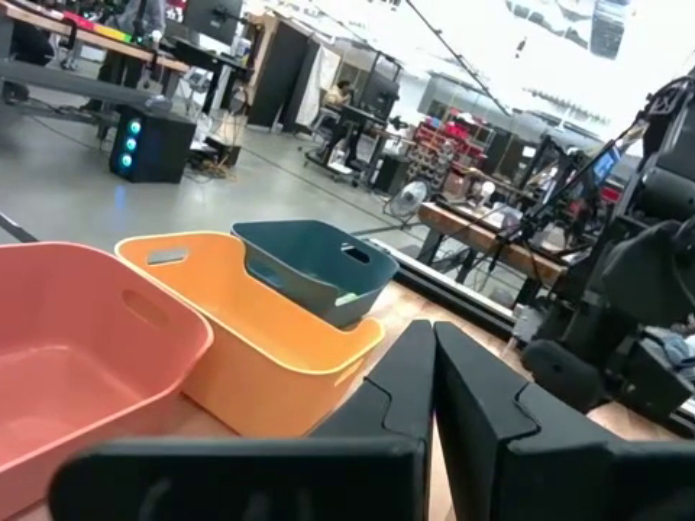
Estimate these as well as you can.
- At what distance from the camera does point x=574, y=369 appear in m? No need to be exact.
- About 0.3 metres.
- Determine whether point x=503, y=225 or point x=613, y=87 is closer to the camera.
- Point x=503, y=225.
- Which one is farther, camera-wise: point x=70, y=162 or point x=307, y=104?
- Point x=307, y=104.
